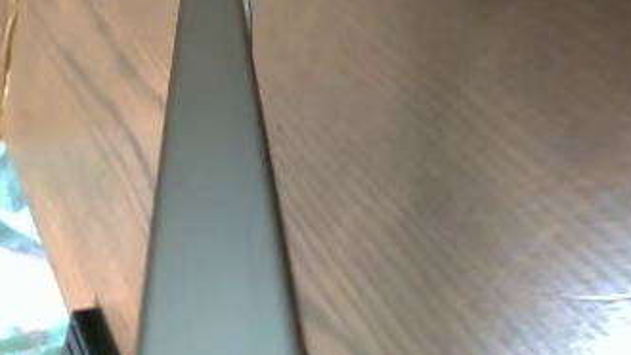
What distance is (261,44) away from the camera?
0.983ft

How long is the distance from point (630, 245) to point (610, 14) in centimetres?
6.2

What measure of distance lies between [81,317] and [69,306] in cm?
6.7

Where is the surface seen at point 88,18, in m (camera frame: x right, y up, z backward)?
(-0.181, 0.128, -0.472)

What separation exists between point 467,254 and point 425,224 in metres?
0.02

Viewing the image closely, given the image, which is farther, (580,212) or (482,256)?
(482,256)

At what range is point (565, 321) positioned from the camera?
7.63 inches

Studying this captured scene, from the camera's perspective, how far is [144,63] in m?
0.40

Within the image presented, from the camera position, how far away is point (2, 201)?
79.7 cm

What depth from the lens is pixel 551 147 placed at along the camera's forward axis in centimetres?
19.4

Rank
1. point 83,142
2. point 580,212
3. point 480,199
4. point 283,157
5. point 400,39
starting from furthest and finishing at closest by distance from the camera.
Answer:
point 83,142 → point 283,157 → point 400,39 → point 480,199 → point 580,212

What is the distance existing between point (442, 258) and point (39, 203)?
1.600 feet

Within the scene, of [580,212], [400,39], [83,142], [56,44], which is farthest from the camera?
[56,44]

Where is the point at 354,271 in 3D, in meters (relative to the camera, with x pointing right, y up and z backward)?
(0.015, -0.038, -0.258)

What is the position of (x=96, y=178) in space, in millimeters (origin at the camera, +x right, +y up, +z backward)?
(-173, -1, -470)

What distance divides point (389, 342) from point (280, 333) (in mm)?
188

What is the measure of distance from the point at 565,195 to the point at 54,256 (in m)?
0.49

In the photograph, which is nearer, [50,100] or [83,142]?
[83,142]

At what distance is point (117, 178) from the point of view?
43.7cm

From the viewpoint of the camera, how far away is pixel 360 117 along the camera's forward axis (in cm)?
25.1

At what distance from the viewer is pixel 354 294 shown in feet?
0.85

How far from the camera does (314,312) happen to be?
277mm

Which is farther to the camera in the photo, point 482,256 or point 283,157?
point 283,157
